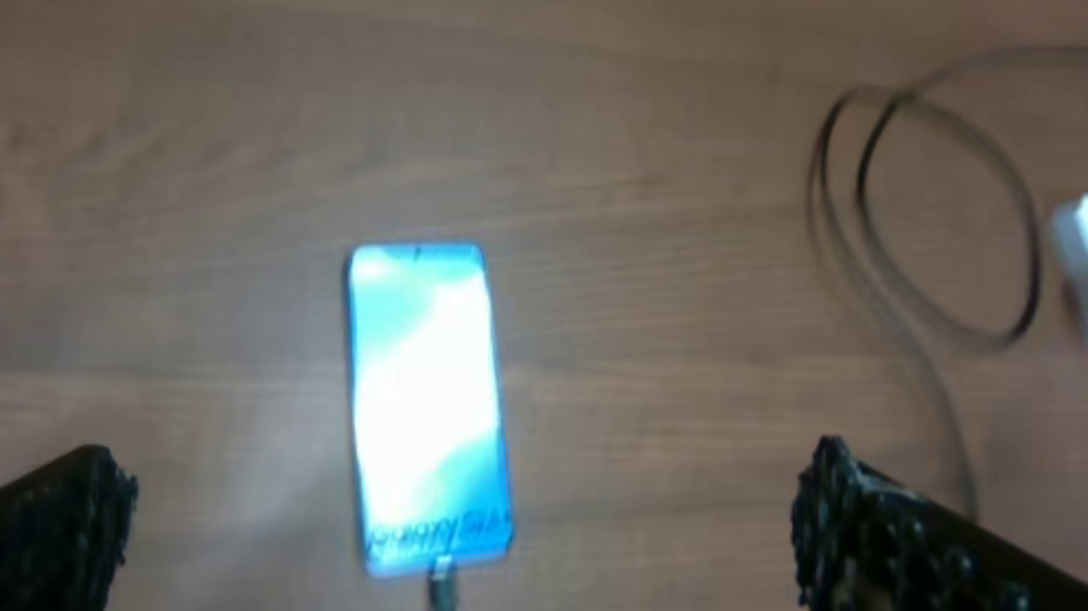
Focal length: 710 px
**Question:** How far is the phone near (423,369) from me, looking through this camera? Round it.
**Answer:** approximately 0.37 m

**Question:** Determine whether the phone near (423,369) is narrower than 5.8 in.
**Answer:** yes

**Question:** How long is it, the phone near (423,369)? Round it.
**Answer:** approximately 0.16 m

